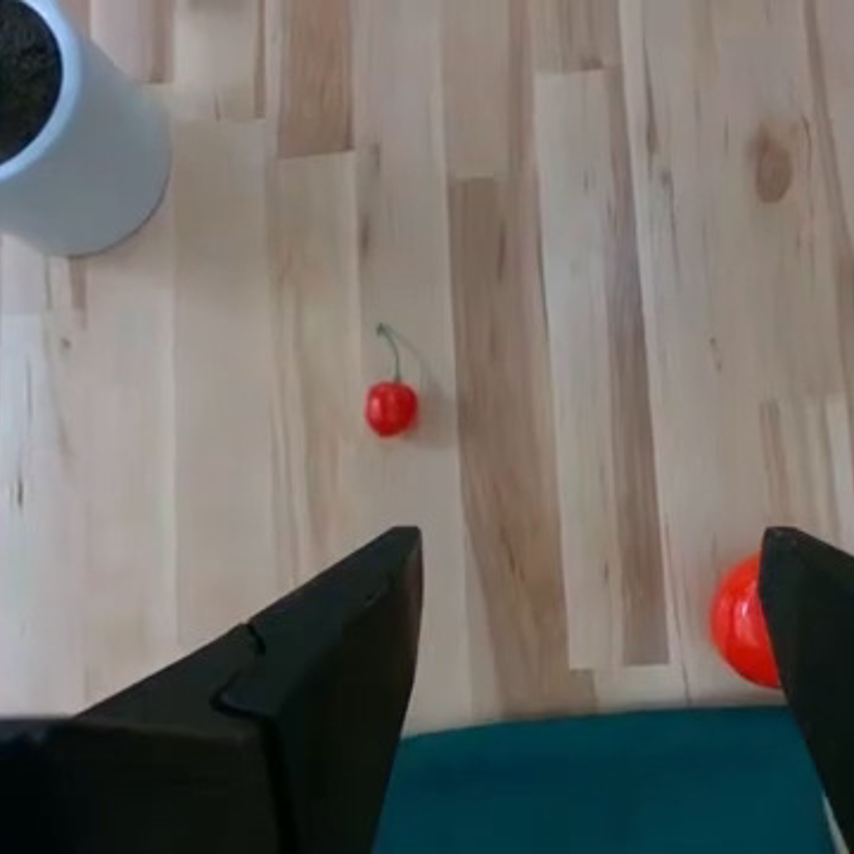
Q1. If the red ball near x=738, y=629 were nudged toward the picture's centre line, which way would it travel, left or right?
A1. Left.

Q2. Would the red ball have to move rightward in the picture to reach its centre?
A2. No.

